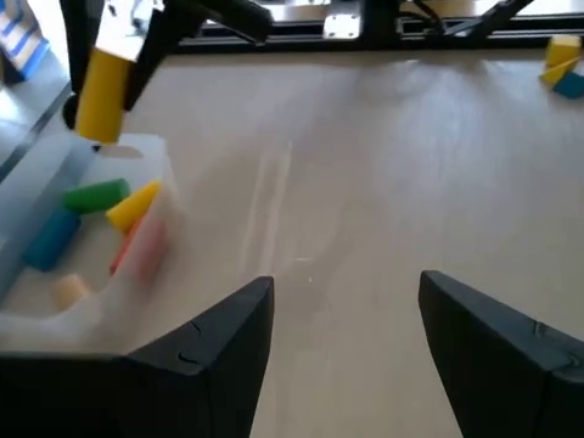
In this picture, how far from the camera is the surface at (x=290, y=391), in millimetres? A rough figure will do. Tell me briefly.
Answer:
Approximately 299 mm.
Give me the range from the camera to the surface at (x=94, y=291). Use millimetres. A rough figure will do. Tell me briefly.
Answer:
Looks like 370 mm.
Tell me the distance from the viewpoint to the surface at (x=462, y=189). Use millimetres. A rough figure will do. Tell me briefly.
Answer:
About 410 mm.
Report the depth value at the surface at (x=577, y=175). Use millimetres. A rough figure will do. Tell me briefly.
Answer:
Depth: 407 mm.
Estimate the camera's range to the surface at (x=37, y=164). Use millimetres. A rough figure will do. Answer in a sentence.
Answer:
I'd say 392 mm.
